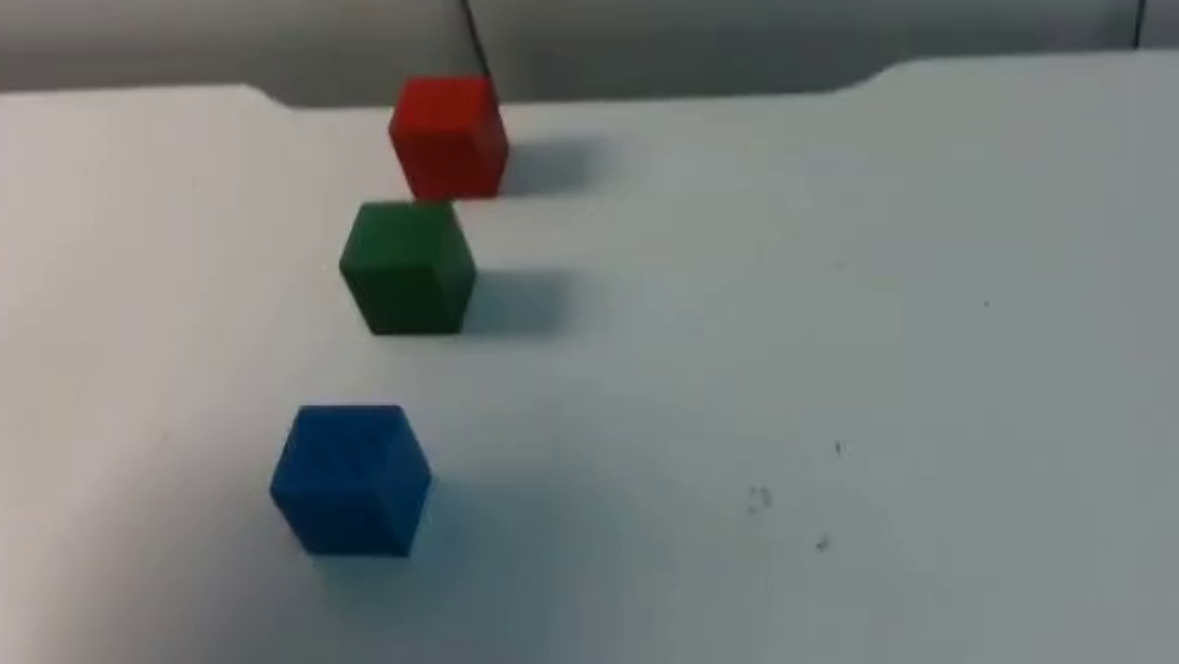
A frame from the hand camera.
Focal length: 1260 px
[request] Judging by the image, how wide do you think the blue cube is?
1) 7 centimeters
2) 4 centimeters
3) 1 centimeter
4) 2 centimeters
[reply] 1)
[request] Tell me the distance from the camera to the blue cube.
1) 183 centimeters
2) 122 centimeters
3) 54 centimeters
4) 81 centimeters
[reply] 3)
